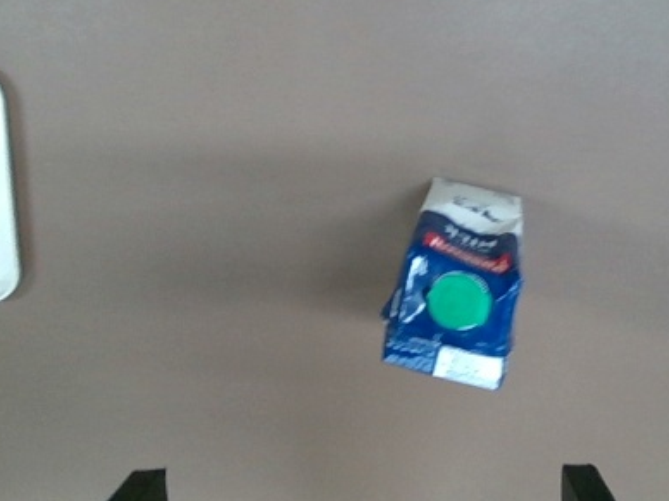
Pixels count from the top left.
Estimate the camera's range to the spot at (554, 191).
544 millimeters
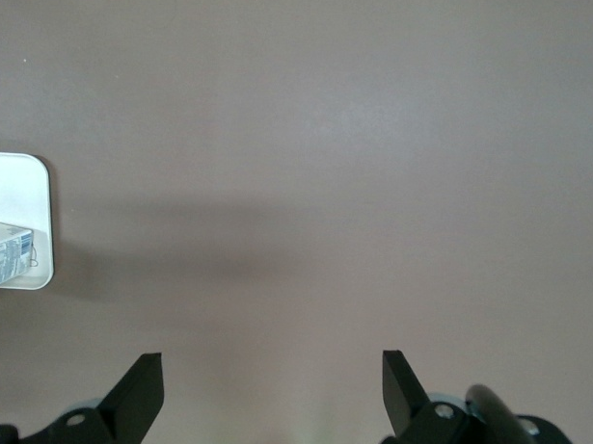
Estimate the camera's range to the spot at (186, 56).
556 millimeters
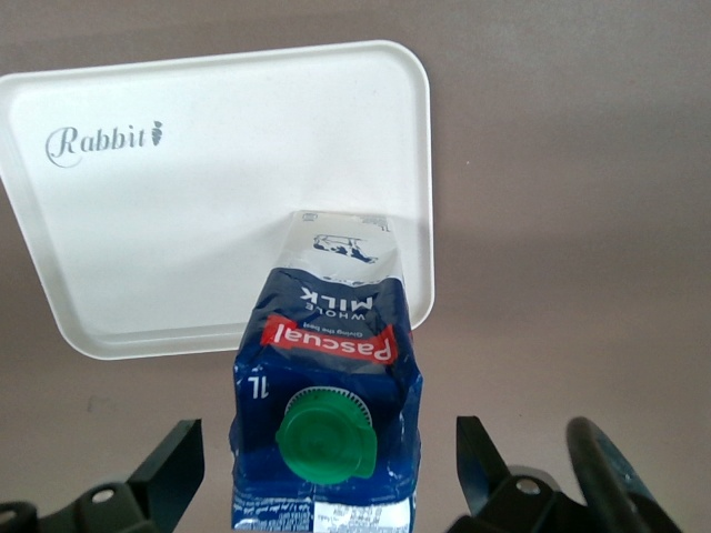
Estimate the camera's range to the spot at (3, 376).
375 millimeters
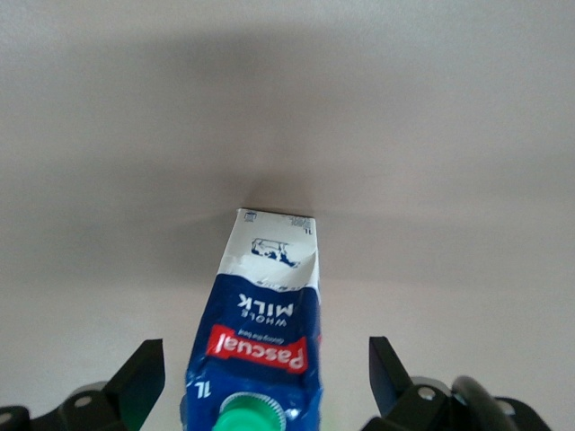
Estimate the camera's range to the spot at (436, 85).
272 millimeters
